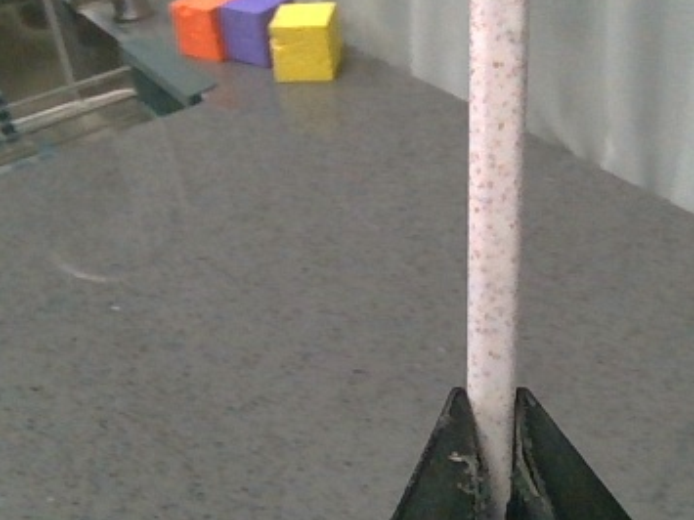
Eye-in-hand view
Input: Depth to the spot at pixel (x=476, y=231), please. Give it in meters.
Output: 0.085 m
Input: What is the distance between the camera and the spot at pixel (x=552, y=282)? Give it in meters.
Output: 0.513 m
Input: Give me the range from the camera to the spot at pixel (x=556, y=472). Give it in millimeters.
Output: 80 mm
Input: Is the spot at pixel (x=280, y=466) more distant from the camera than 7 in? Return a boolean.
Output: true
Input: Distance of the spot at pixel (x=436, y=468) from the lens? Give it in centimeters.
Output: 8.1 cm
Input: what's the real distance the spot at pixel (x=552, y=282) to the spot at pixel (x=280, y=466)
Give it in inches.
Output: 8.6 in
